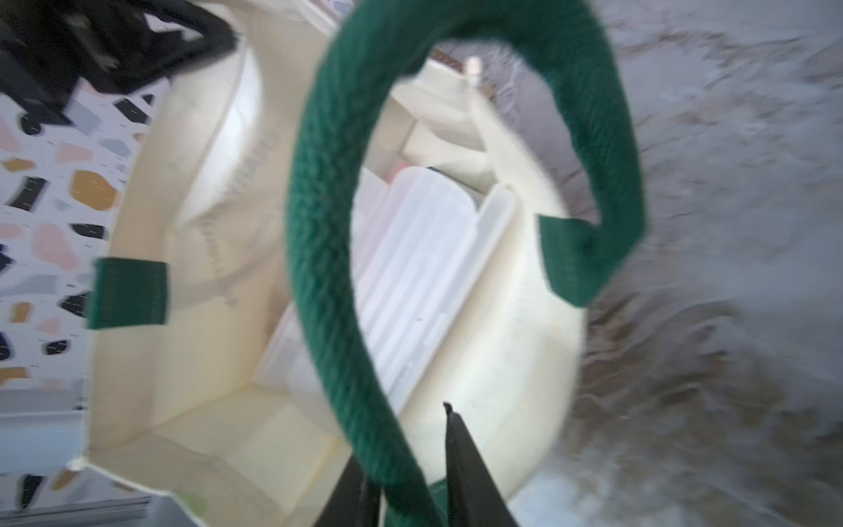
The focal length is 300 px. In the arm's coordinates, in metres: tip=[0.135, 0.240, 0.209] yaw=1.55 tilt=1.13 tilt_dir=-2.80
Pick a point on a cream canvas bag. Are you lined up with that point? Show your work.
Cream canvas bag: at (201, 365)
Where the gripper would land if it went straight down: (517, 440)
Gap right in the image ≈ -0.212 m
Gap up in the image ≈ 0.048 m
Image right, in the arm's axes = (cos(yaw), sin(yaw)) = (cos(1.55), sin(1.55)) = (0.021, 1.000)
Image up, in the arm's axes = (-sin(yaw), cos(yaw)) = (-1.000, 0.021)
Move = gap right · image right + gap up · image up = -0.212 · (0.021, 1.000) + 0.048 · (-1.000, 0.021) = (-0.052, -0.211) m
Target = tip + move = (0.135, 0.240) + (-0.052, -0.211) = (0.083, 0.029) m
Distance to move = √((-0.052)² + (-0.211)²) = 0.217 m
Lined up (within 0.02 m)? 0.217 ≥ 0.02, so no
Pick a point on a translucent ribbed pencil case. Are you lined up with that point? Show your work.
Translucent ribbed pencil case: at (424, 255)
Where the gripper would land if it went straight down: (517, 440)
Gap right in the image ≈ -0.046 m
Gap up in the image ≈ 0.115 m
Image right, in the arm's axes = (cos(yaw), sin(yaw)) = (cos(1.55), sin(1.55)) = (0.021, 1.000)
Image up, in the arm's axes = (-sin(yaw), cos(yaw)) = (-1.000, 0.021)
Move = gap right · image right + gap up · image up = -0.046 · (0.021, 1.000) + 0.115 · (-1.000, 0.021) = (-0.116, -0.044) m
Target = tip + move = (0.135, 0.240) + (-0.116, -0.044) = (0.019, 0.196) m
Distance to move = √((-0.116)² + (-0.044)²) = 0.124 m
Lined up (within 0.02 m)? 0.124 ≥ 0.02, so no
